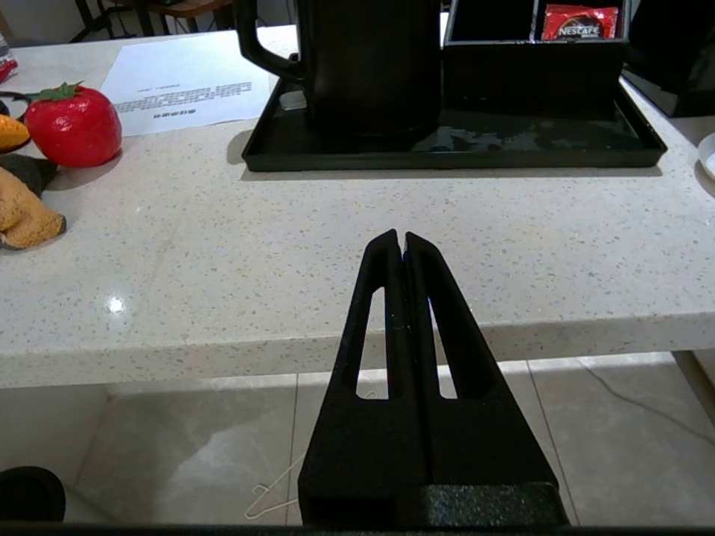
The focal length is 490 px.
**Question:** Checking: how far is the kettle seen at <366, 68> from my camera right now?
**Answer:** 415 mm

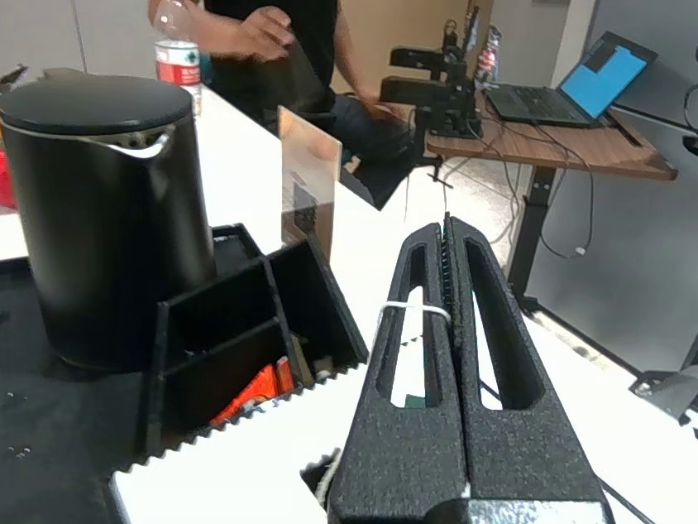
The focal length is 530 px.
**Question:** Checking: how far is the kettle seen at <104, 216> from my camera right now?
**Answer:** 347 mm

